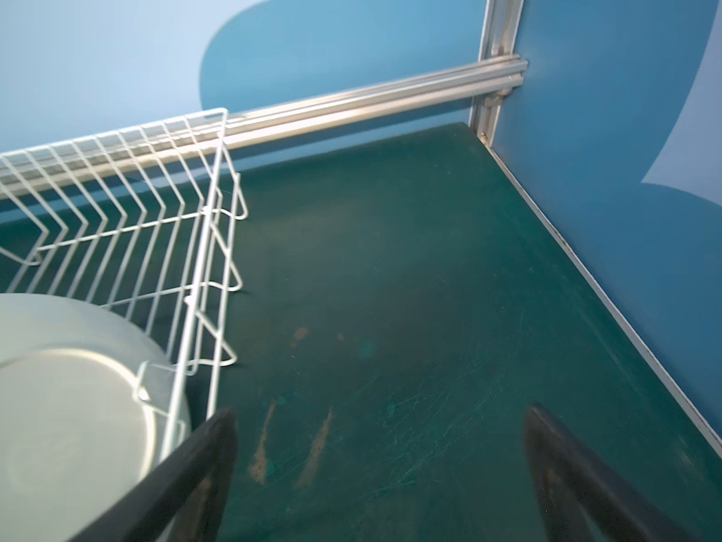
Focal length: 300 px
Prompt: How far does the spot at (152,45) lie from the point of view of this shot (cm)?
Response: Estimated at 35.1 cm.

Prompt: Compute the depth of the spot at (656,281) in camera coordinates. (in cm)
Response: The depth is 27.7 cm.

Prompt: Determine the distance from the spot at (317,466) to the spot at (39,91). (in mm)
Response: Close to 509 mm.

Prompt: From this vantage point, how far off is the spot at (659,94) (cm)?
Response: Its depth is about 23.9 cm.

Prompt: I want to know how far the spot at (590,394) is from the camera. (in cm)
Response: That's 25.5 cm.

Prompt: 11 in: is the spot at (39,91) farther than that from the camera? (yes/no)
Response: yes

